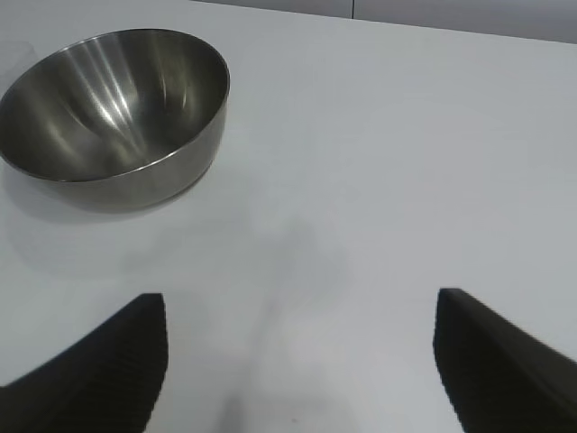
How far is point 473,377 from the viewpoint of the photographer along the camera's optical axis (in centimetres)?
10.0

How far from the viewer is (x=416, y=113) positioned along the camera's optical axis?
0.53 meters

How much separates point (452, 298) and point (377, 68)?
52.6 cm

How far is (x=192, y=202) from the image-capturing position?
17.53 inches

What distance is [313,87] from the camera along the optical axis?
22.28 inches

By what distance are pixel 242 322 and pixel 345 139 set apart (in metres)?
0.24

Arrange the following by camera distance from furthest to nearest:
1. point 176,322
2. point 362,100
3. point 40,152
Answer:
point 362,100 > point 40,152 > point 176,322

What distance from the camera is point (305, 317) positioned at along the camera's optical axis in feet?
1.19

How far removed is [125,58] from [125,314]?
1.484 ft

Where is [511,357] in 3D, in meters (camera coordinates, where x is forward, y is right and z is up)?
(0.085, 0.040, -0.027)

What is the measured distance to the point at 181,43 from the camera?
48.9cm

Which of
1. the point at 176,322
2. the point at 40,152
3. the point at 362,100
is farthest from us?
the point at 362,100

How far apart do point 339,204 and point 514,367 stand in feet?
1.18

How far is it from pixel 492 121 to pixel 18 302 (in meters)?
0.50

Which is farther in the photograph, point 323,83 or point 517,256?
point 323,83

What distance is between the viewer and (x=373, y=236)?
0.41 m

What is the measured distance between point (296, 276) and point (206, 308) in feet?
0.26

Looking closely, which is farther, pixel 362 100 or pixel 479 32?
pixel 479 32

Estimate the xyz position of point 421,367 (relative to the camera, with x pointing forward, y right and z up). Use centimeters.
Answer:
(33.7, 9.4, -11.7)

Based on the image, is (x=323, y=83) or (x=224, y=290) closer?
(x=224, y=290)

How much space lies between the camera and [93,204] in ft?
1.34

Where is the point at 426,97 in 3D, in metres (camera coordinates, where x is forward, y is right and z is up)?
(0.549, 0.160, 0.128)

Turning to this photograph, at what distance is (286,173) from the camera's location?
46.9 cm
